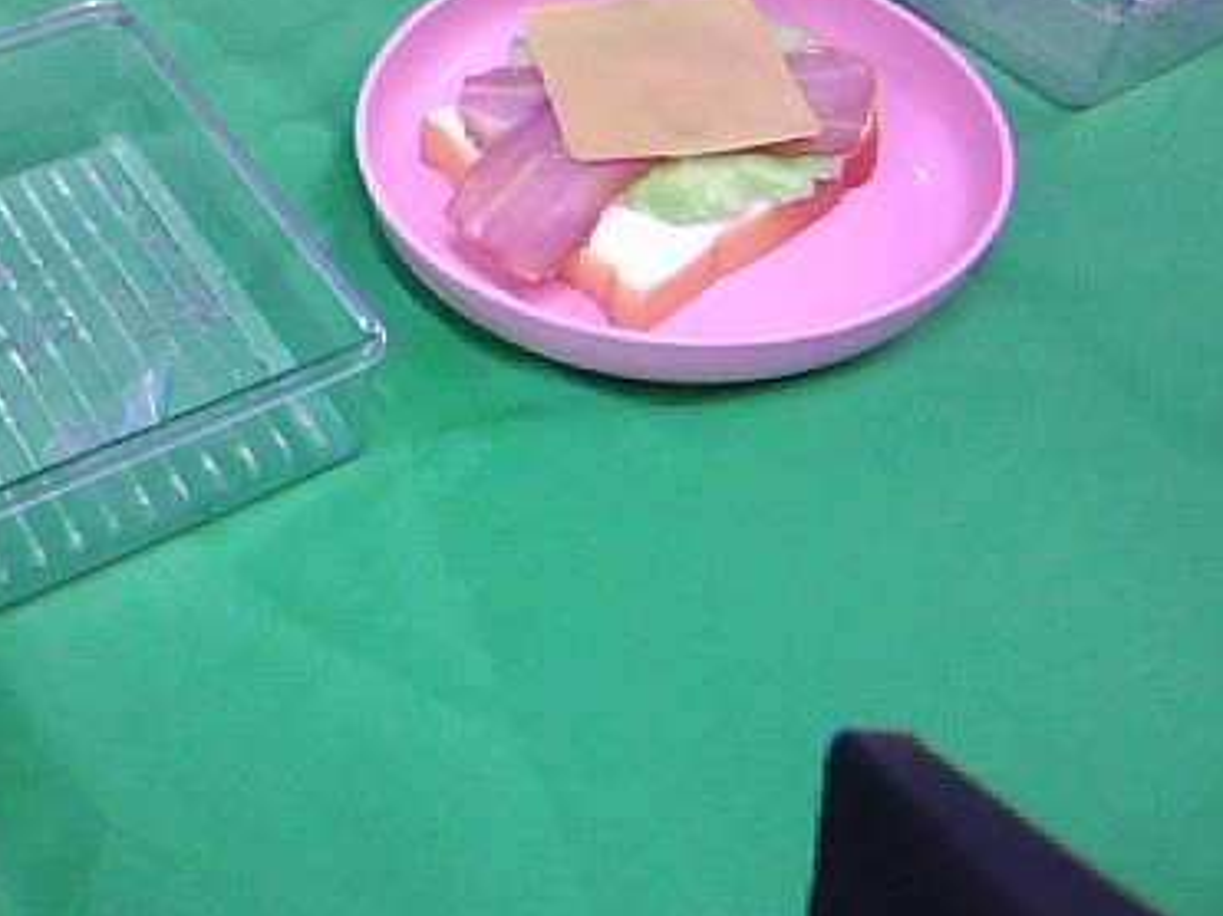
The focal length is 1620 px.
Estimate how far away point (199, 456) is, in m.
0.439
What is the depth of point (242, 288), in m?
0.523
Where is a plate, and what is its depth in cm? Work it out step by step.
Location: (901, 238)
Endpoints: (360, 161), (1013, 161)
Size in pixels = 1013 - 360 = 653 px
Real size ≈ 20.7 cm
Distance from the camera = focal length × real size / size in pixels = 1620 × 20.7 / 653 = 51.4 cm
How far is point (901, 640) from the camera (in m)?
0.432
